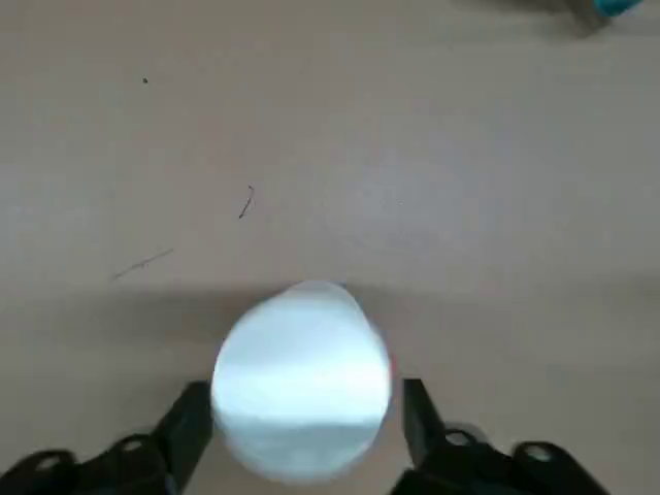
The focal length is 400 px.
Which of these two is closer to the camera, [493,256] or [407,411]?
[407,411]

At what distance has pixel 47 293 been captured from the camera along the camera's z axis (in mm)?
239

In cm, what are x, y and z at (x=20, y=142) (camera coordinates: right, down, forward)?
(-18.8, -6.4, 24.0)

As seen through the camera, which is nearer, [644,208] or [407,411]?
[407,411]

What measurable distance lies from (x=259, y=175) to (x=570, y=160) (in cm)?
18.5

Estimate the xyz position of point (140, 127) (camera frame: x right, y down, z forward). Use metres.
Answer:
(-0.115, -0.073, 0.239)

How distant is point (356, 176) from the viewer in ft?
0.777

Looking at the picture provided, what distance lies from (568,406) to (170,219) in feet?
0.856

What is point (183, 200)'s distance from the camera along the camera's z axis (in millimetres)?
238

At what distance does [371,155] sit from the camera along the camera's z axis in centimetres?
23.7

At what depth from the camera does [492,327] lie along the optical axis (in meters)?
0.235

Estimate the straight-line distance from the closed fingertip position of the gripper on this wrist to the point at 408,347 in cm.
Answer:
9.6

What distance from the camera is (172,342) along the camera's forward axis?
237 mm

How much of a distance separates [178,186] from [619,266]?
26.6 centimetres

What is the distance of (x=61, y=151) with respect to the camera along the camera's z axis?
23.9cm

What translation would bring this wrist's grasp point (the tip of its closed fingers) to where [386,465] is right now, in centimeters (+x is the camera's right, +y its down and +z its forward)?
(4.1, 7.4, 7.9)

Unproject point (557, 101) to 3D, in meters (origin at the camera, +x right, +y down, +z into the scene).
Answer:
(0.134, -0.088, 0.235)

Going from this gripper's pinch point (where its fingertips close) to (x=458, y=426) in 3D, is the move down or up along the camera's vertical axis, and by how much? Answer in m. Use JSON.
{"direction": "down", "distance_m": 0.050}

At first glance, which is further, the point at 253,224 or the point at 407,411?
the point at 253,224

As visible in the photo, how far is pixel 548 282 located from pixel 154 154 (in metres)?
0.246

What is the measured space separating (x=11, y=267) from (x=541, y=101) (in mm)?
333

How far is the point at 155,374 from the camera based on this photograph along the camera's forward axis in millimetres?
237

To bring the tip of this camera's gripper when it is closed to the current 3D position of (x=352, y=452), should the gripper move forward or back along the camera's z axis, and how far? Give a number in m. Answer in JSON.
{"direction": "back", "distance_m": 0.028}

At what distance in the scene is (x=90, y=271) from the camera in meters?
0.238

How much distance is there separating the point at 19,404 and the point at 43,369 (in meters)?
0.025
